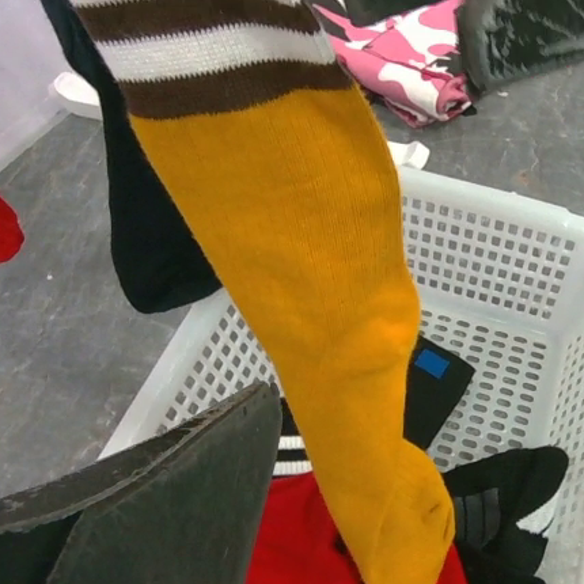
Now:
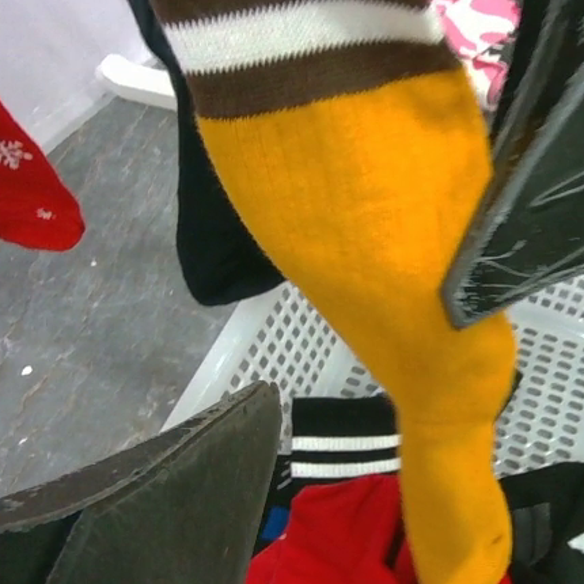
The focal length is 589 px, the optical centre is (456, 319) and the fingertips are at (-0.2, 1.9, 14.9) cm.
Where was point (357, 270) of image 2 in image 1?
[292, 265]
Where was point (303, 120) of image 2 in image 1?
[225, 122]
